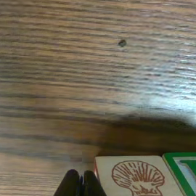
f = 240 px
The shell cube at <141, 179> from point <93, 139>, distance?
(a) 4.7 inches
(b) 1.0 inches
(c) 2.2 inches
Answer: (b)
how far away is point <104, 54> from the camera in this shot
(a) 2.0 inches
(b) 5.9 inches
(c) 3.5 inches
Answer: (c)
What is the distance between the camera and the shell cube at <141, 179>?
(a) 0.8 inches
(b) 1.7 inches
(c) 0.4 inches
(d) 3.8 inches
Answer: (d)
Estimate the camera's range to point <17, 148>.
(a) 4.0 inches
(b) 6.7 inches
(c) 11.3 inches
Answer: (a)
